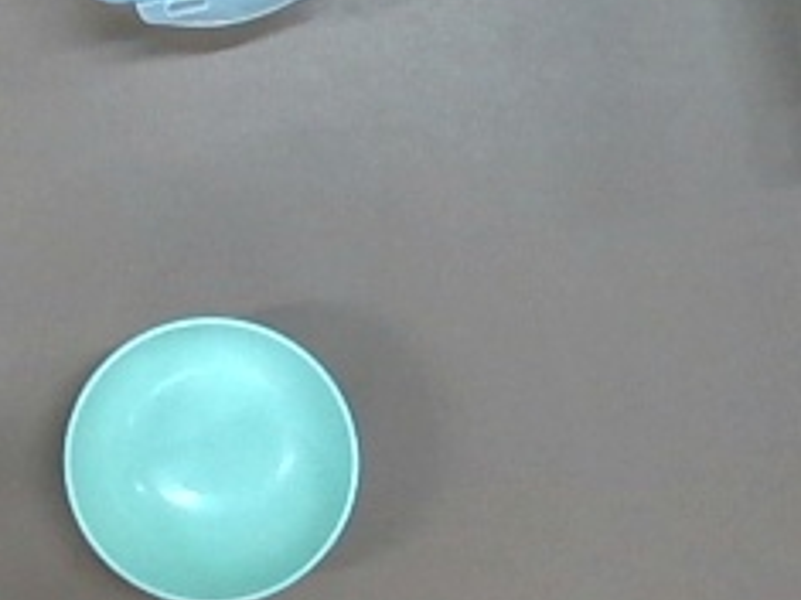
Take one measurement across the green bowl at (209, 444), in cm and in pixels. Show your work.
Real size ≈ 13.8 cm
Edges: (66, 461), (359, 461)
Size in pixels = 359 − 66 = 293 px
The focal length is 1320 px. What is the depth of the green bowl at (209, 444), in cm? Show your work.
Depth = focal length × real size ÷ size in pixels = 1320 × 13.8 ÷ 293 = 62.2 cm
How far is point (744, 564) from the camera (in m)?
0.646
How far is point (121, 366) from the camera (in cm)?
62.5
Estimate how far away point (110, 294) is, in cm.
63.6
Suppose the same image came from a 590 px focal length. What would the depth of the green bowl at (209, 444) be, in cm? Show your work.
Depth = focal length × real size ÷ size in pixels = 590 × 13.8 ÷ 293 = 27.8 cm
